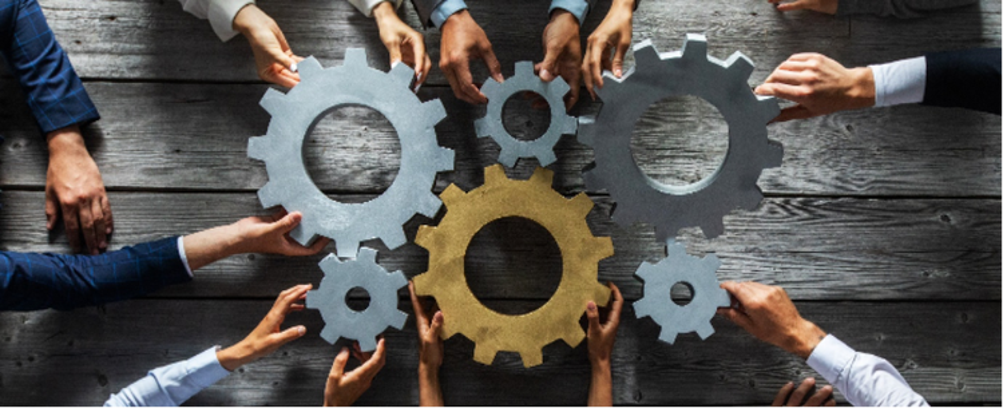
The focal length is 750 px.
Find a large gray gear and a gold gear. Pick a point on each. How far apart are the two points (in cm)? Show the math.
Large gray gear: at (309, 113), depth ≈ 107.8 cm
Gold gear: at (544, 216), depth ≈ 109.5 cm
Offset in the image plane ≈ 36.8 cm
Depth offset = 109.5 - 107.8 = 1.7 cm
Total distance = √(offset in the image plane² + depth offset²) = √(36.8² + 1.7²) = 36.8 cm
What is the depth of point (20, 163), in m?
1.202
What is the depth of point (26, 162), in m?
1.202
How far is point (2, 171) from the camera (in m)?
1.204
